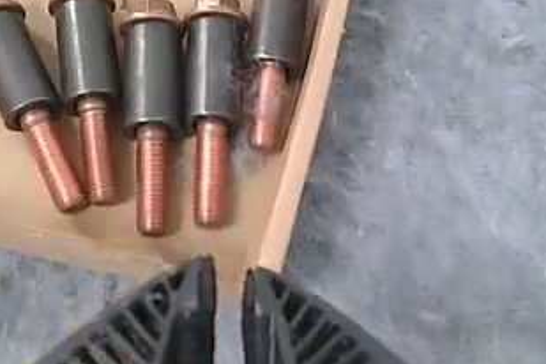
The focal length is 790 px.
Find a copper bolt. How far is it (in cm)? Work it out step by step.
Pixel: (152, 149)
Endpoints: (153, 124), (153, 235)
Span in pixels = 235 - 124 = 111 px
True span ≈ 3.7 cm
Distance = focal length × true span / span in pixels = 790 × 3.7 / 111 = 26.3 cm
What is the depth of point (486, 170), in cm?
28.9
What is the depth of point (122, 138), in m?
0.277
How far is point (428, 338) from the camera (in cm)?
27.2
